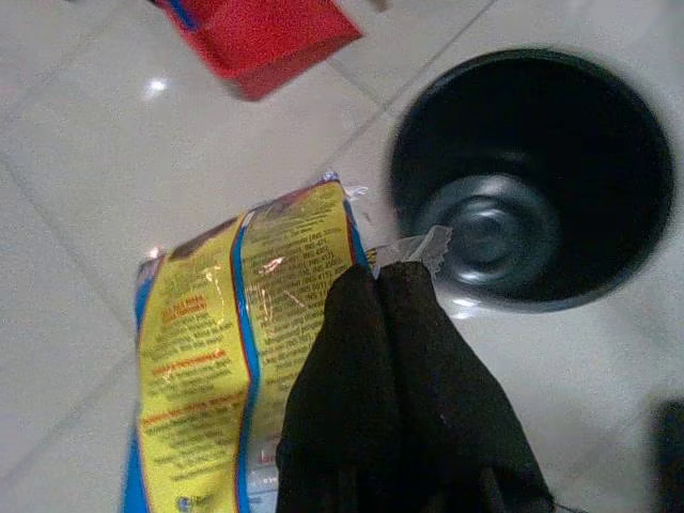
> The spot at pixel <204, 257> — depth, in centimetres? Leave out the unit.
13
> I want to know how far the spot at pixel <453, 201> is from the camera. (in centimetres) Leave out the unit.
63
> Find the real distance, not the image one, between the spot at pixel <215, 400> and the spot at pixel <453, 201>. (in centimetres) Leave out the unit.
56
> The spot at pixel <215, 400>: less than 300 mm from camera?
yes
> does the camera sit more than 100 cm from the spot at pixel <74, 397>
no
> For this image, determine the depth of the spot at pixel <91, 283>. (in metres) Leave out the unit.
0.74
